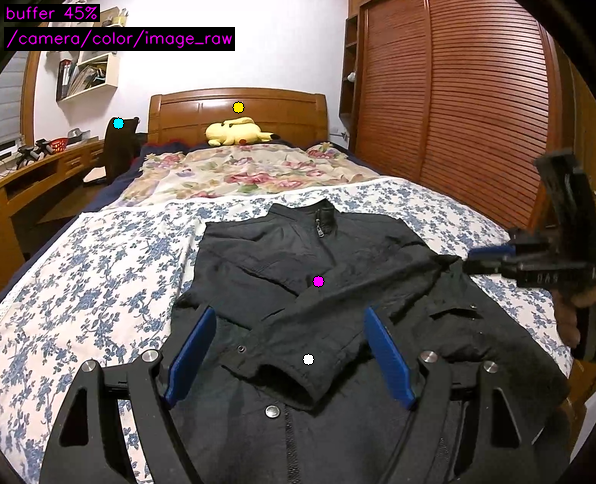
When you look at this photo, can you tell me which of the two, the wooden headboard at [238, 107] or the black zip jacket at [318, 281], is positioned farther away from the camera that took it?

The wooden headboard.

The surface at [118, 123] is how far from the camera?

About 797 mm.

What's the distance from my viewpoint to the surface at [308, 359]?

About 211 mm.

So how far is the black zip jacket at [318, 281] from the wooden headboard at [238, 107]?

About 1643 mm.

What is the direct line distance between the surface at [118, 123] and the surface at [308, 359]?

About 1272 mm.

